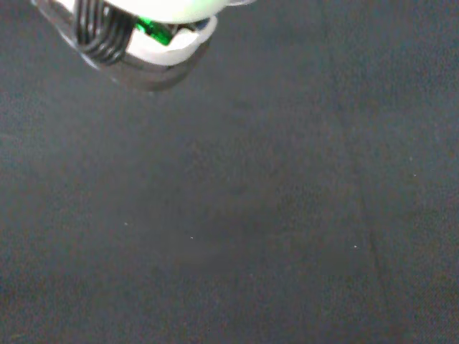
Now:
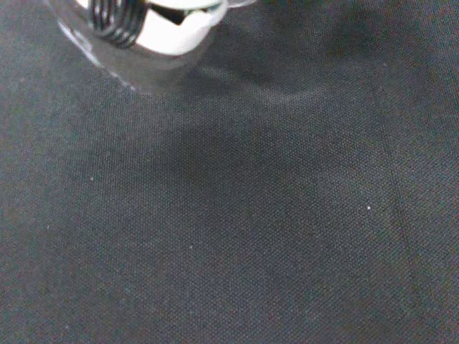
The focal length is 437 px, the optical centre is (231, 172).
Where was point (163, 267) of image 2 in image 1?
[237, 287]
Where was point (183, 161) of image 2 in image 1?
[243, 222]
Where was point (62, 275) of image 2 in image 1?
[178, 294]
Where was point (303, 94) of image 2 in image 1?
[314, 175]
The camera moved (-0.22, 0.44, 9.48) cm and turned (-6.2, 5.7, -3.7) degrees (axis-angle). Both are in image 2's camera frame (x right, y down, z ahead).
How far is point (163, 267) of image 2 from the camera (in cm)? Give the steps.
Same point in image 1: (237, 287)
Lens distortion: small
Corrected for the turn = (237, 287) rotated by (6.2, -5.7, 3.7) degrees = (188, 237)
Disparity in y = 237 - 267 = -30 px
Pixels from centre = 237 - 172 = 65 px
Depth = (focal length · move down - pixels from centre · move ahead) / disparity = (437 · 0.44 - 65 · 9.48) / (-30) = (192.28 - 616.2) / (-30) = -423.92 / (-30) = 14.1 cm
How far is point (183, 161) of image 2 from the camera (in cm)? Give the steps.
Same point in image 1: (243, 222)
Lens distortion: small
Corrected for the turn = (243, 222) rotated by (6.2, -5.7, 3.7) degrees = (198, 174)
Disparity in x = 198 - 183 = 15 px
Pixels from centre = 198 - 231 = -33 px
Depth = (focal length · move right - pixels from centre · move ahead) / disparity = (437 · (-0.22) - (-33) · 9.48) / 15 = (-96.14 - (-312.84)) / 15 = 216.7 / 15 = 14.4 cm
